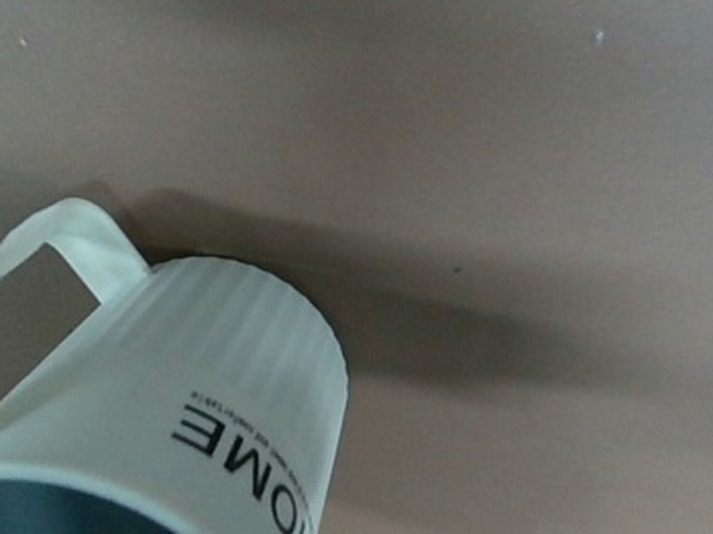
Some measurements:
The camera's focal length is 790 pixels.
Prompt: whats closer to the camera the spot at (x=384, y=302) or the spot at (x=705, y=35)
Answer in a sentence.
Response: I'd say the spot at (x=705, y=35).

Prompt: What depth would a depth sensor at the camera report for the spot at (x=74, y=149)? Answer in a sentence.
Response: The depth is 21.6 centimetres.

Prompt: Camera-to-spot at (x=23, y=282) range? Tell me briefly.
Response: Approximately 23.7 centimetres.

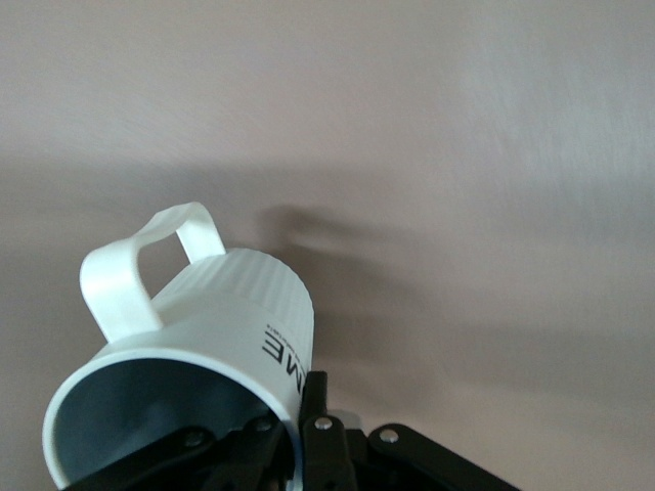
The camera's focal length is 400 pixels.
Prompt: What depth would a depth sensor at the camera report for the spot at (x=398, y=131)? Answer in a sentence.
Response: The depth is 20.8 centimetres.

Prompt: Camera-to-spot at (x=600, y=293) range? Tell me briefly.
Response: Approximately 20.7 centimetres.

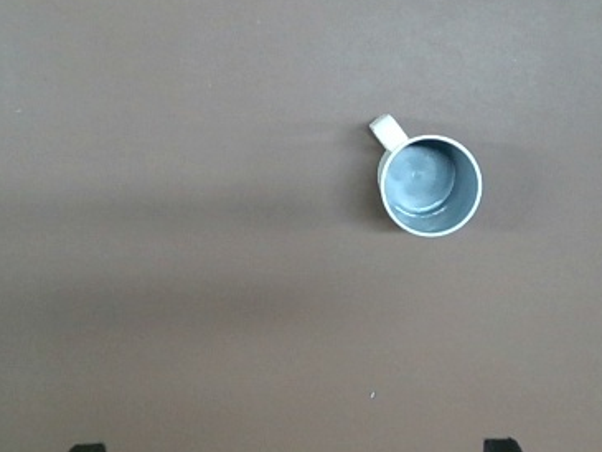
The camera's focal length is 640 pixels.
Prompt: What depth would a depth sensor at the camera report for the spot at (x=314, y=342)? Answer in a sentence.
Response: The depth is 64.5 centimetres.

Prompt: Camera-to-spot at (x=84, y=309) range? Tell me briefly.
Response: Approximately 65.6 centimetres.

